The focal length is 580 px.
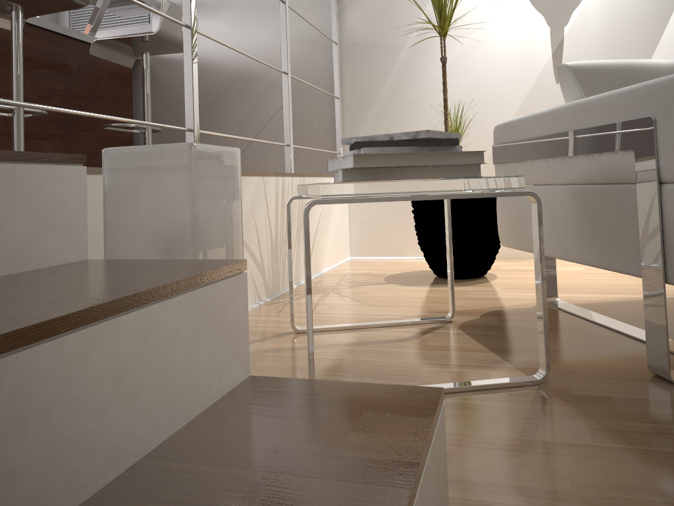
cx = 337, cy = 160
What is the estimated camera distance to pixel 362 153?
118cm

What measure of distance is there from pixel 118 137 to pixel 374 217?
4.98 feet

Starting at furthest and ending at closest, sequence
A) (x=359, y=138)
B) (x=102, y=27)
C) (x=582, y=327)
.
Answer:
(x=102, y=27) > (x=582, y=327) > (x=359, y=138)

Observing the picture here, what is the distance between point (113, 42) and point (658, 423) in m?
2.65

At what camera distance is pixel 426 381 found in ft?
3.75

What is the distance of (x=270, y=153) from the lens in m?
3.24

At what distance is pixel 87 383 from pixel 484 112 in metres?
2.66

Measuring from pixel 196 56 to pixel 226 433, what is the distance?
1273mm

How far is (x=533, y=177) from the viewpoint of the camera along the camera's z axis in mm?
1575

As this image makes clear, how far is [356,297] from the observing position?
79.6 inches

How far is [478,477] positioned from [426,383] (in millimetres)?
370

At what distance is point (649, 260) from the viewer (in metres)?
1.12

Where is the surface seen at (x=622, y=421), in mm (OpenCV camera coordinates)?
(458, 417, 923)

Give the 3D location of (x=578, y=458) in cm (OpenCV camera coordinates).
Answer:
(34, 42, 81)

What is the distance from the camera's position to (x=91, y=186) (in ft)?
3.95

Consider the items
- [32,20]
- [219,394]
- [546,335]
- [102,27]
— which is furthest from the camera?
[102,27]

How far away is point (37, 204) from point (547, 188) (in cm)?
121

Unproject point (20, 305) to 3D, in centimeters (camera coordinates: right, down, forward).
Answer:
(-27, 12, 49)

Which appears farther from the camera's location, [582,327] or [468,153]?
[582,327]

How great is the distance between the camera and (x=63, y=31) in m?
2.88

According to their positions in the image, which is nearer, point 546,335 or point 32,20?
point 546,335

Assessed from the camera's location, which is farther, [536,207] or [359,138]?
[359,138]

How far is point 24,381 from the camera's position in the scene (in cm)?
41
